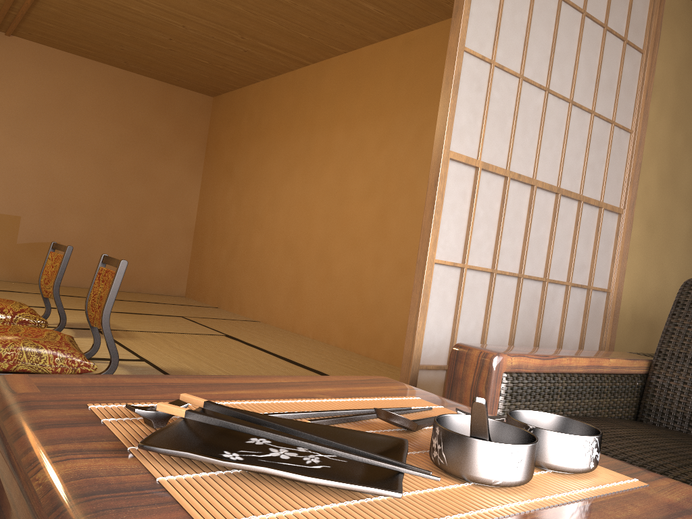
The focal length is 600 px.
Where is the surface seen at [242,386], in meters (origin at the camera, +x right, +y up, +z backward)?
(-0.12, -0.13, -0.68)

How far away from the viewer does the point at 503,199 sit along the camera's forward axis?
1801mm

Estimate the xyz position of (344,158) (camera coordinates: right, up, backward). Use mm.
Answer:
(-14, 957, -5075)

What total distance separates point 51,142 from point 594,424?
655 centimetres

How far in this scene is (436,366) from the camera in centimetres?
168

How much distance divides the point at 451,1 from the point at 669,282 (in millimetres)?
2419

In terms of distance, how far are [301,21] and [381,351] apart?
8.62ft

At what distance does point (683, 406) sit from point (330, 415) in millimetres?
1173

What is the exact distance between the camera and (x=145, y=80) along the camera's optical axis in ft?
22.7

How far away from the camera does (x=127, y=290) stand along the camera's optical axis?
7013 mm

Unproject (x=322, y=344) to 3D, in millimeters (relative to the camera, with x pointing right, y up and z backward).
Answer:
(-189, -597, -4866)

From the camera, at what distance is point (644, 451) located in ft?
3.36

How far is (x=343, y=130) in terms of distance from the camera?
5126 millimetres

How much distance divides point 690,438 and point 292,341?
3743mm

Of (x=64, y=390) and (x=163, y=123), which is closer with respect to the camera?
(x=64, y=390)

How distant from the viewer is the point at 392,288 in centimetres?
441

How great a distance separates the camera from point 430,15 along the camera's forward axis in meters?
4.25

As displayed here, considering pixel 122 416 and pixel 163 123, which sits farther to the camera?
pixel 163 123

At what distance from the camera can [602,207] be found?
83.3 inches

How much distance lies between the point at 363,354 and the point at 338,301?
0.54m

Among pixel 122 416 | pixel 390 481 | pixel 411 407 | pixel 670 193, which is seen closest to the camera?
pixel 390 481

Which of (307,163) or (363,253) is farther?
(307,163)

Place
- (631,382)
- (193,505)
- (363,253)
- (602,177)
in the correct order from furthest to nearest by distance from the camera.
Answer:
(363,253)
(602,177)
(631,382)
(193,505)
